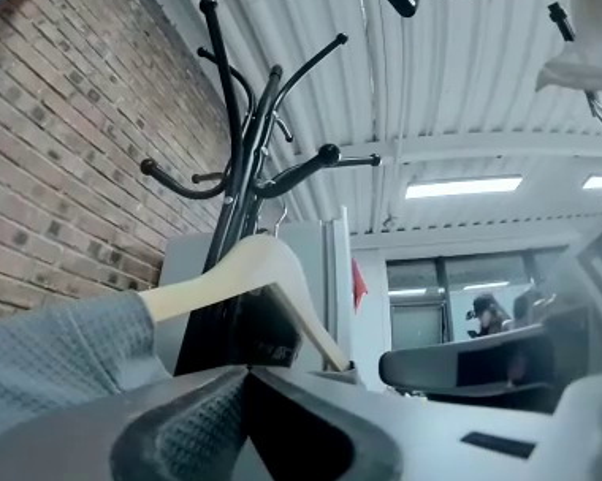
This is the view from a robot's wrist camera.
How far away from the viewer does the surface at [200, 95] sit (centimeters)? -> It's 107.1 centimeters away.
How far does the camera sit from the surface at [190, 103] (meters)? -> About 0.984 meters.
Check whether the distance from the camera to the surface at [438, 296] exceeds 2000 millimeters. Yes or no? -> yes
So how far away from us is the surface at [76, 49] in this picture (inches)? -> I'd say 15.5 inches.
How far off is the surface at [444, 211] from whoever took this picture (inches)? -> Depth: 120.9 inches.
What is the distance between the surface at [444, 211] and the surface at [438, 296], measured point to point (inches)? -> roughly 47.2 inches
